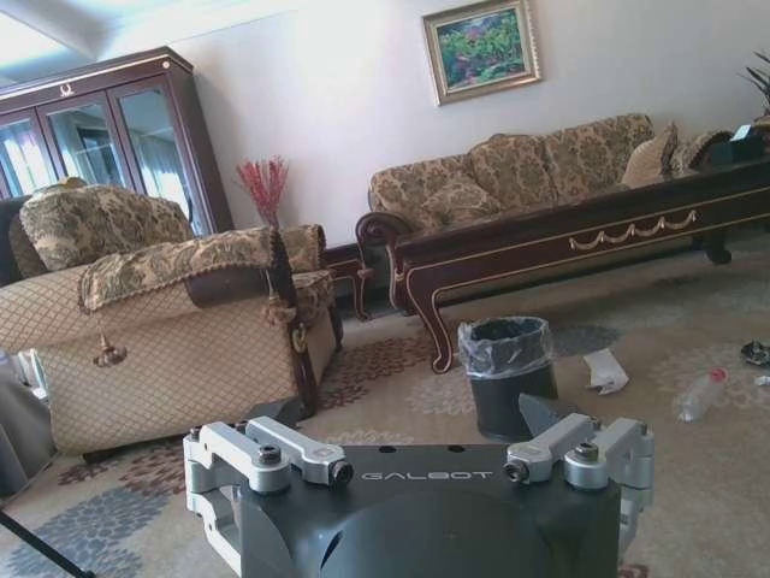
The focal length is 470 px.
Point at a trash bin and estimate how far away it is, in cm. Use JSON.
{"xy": [507, 352], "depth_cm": 111.0}
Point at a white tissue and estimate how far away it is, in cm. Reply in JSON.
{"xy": [608, 376], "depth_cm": 130.0}
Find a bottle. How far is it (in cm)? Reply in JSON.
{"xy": [706, 390], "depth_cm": 109.3}
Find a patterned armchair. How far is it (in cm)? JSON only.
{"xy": [161, 330], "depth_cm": 152.5}
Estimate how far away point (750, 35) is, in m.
3.430
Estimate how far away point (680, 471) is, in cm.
90.1
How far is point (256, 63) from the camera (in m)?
3.526
